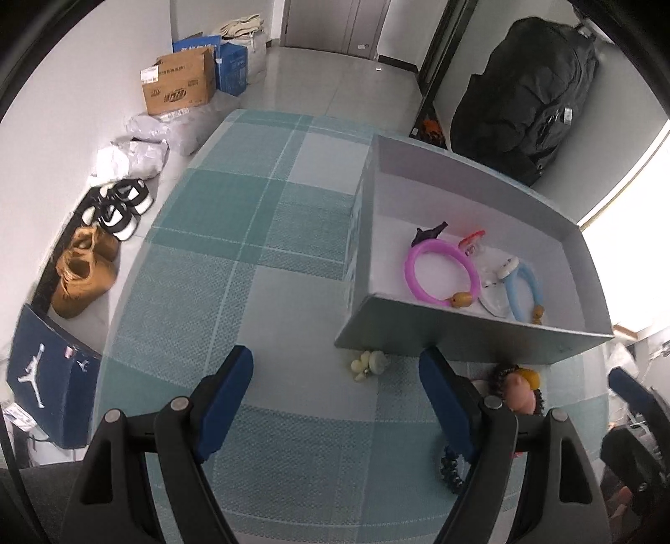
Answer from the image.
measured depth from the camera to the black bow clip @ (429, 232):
154 millimetres.
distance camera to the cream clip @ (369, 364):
122 millimetres.
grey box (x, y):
(468, 339)
